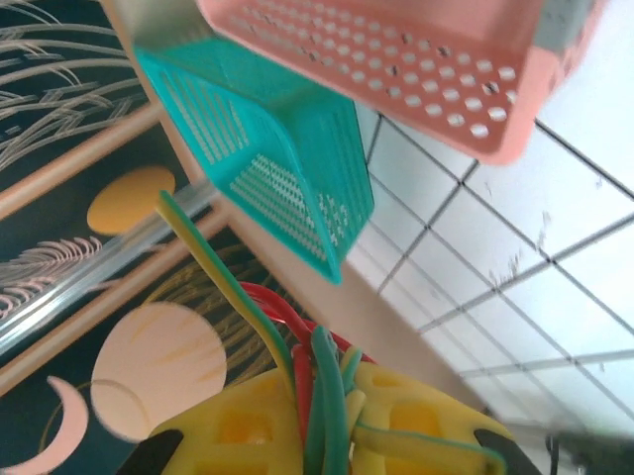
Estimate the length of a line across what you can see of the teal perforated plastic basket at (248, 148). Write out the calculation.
Physical span ≈ 33.1 cm
Edge pixels: (164, 48), (369, 215)
Span in pixels = sqrt((369 - 164)^2 + (215 - 48)^2) = 264 px
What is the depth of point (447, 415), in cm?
6.9
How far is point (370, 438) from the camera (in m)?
0.062
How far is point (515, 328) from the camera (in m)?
0.442
